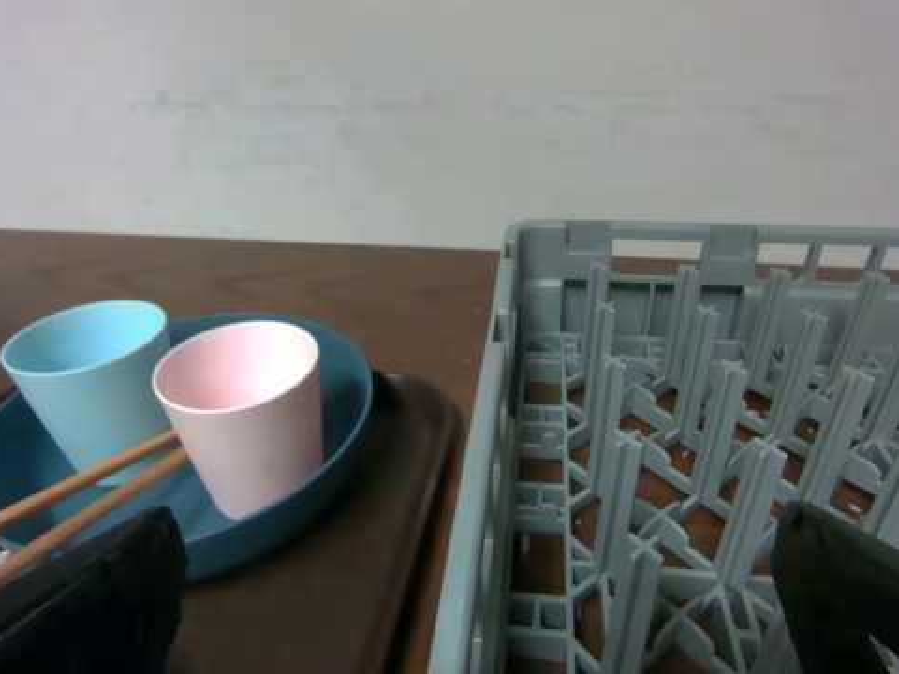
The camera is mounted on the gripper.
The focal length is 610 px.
The remaining forward travel before the fingers are even with the plate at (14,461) is eighteen centimetres.
Relative to the jaws, the side-to-side position of the plate is twenty-three centimetres to the left.
